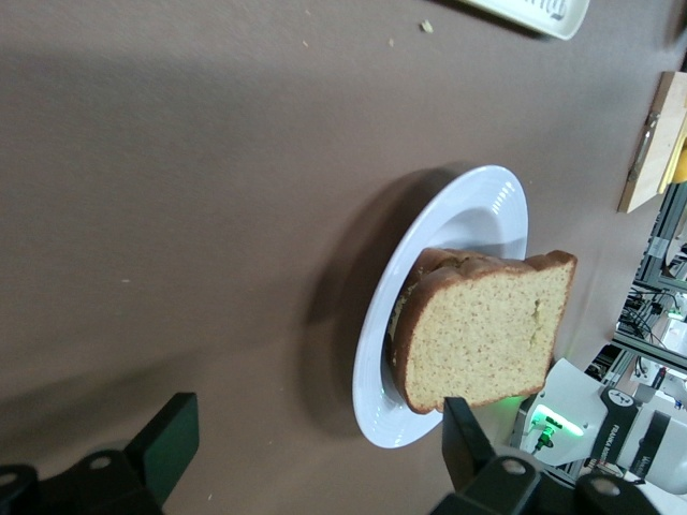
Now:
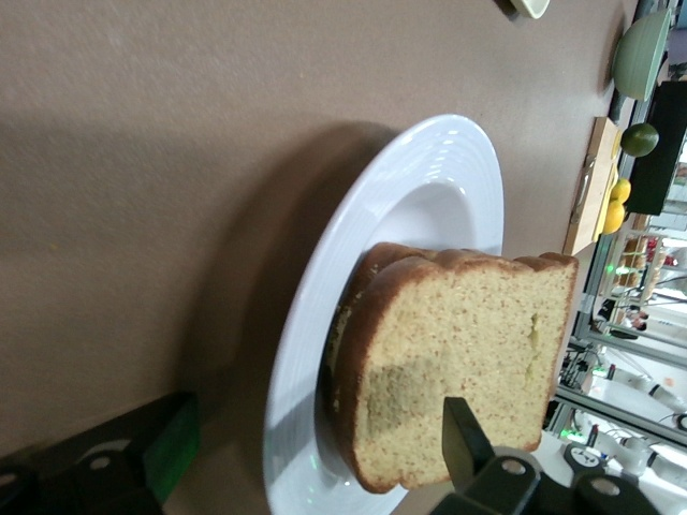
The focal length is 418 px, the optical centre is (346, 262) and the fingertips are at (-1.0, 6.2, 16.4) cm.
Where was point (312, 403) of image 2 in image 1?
[380, 357]
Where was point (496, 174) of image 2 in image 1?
[521, 196]
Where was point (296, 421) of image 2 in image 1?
[371, 366]
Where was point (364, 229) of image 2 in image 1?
[419, 243]
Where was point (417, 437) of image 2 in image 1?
[446, 381]
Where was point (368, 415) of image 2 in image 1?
[414, 368]
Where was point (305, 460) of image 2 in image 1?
[375, 391]
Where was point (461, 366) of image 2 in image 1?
[477, 337]
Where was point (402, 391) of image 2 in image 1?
[436, 353]
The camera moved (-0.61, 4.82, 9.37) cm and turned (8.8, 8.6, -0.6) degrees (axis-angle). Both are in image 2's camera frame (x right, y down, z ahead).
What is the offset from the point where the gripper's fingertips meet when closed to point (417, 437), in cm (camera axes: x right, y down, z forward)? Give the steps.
Match in image 1: (446, 381)
Lens distortion: small
With the camera's turn undone = (446, 381) rotated by (-8.8, -8.6, 0.6) degrees = (384, 451)
Disparity in x = 384 - 417 = -33 px
Pixels from centre = 384 - 346 = 38 px
Depth = (focal length * move right - pixels from centre * move ahead) / disparity = (418 * (-0.61) - 38 * 9.37) / (-33) = (-254.98 - 356.06) / (-33) = -611.04 / (-33) = 18.5 cm
Right of the camera = (x - centre x) * depth / focal length = (417 - 346) * 18.5 / 418 = 3.1 cm
Down from the camera = (y - centre y) * depth / focal length = (437 - 262) * 18.5 / 418 = 7.7 cm
Offset = (right, down, depth) - fingertips = (3.1, 7.7, 18.5) - (-1.0, 6.2, 16.4) = (4.1, 1.5, 2.1) cm
Between the fingers? no
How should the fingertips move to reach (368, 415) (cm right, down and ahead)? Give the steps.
Match in image 1: (414, 368)
Lens distortion: small
With the camera's turn undone = (414, 368) rotated by (-8.8, -8.6, 0.6) degrees = (351, 438)
Disparity in y = 438 - 415 = 23 px
Pixels from centre = 438 - 262 = 176 px
Depth = (focal length * move down - pixels from centre * move ahead) / disparity = (418 * 4.82 - 176 * 9.37) / 23 = (2014.76 - 1649.12) / 23 = 365.64 / 23 = 15.9 cm
Right of the camera = (x - centre x) * depth / focal length = (368 - 346) * 15.9 / 418 = 0.8 cm
Down from the camera = (y - centre y) * depth / focal length = (415 - 262) * 15.9 / 418 = 5.8 cm
Offset = (right, down, depth) - fingertips = (0.8, 5.8, 15.9) - (-1.0, 6.2, 16.4) = (1.8, -0.4, -0.5) cm
Between the fingers? yes
